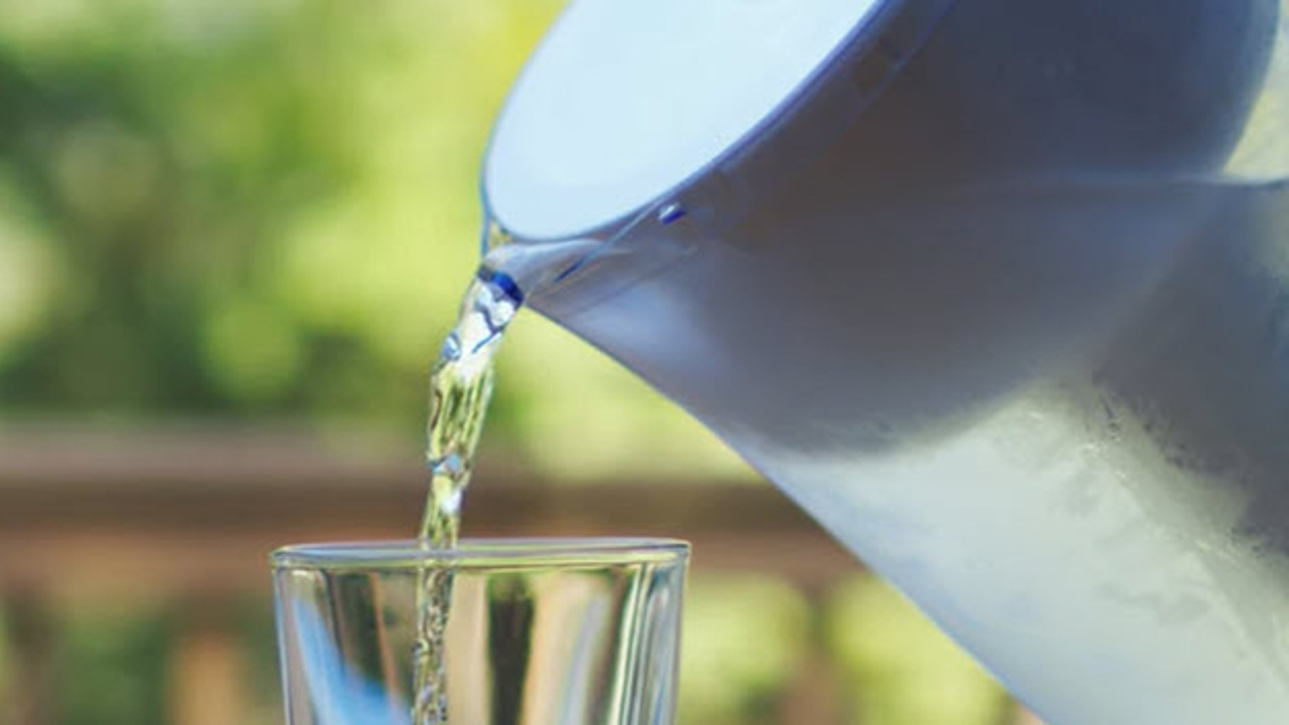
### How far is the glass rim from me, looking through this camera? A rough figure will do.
about 0.82 m

